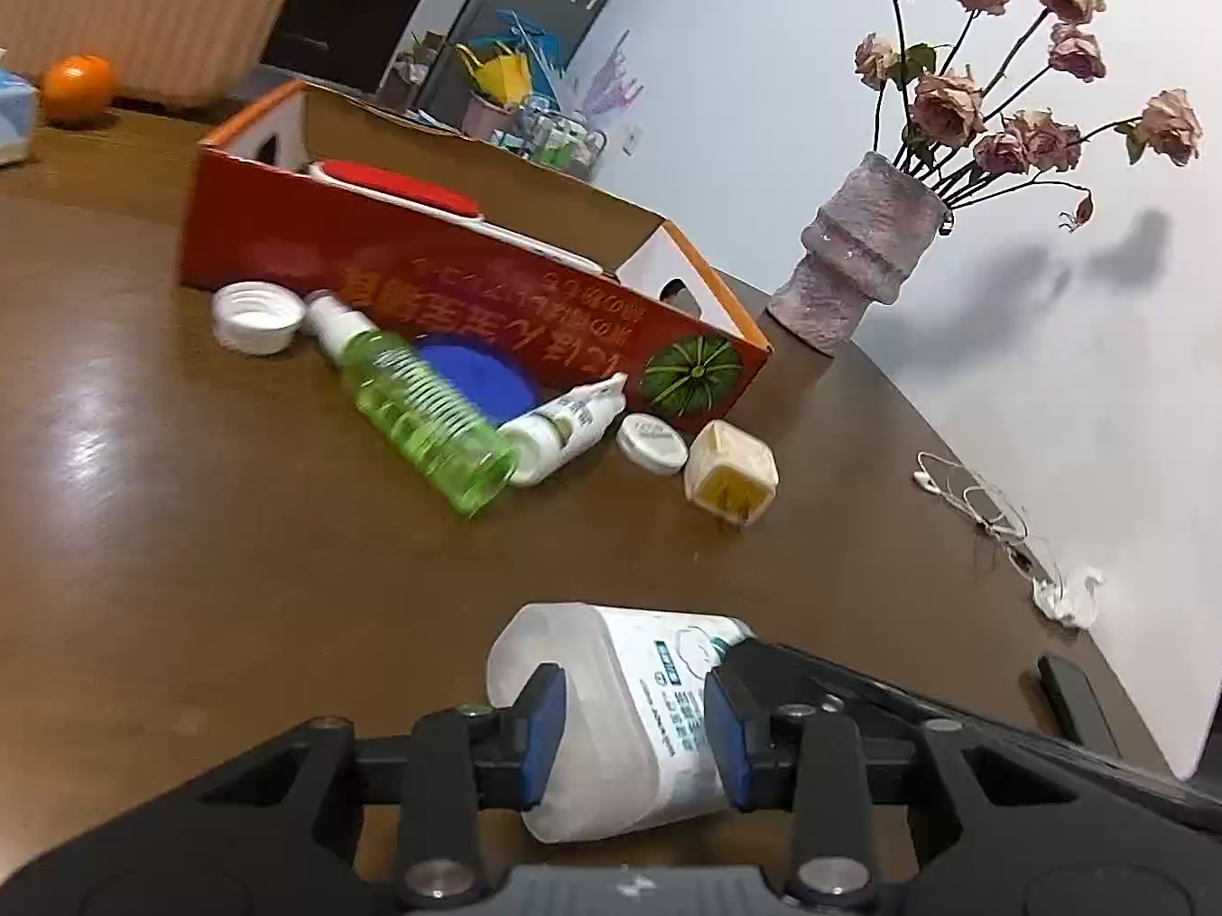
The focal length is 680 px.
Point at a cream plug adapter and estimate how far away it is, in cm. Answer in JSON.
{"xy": [727, 476], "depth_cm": 34.1}
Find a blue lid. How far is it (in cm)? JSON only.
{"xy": [471, 368], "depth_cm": 31.1}
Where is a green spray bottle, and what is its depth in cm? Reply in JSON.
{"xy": [427, 417], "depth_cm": 24.5}
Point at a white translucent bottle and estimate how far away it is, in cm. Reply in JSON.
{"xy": [625, 680], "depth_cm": 14.6}
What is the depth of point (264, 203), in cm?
24.4
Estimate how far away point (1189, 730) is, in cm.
48.1
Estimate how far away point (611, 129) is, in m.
1.95
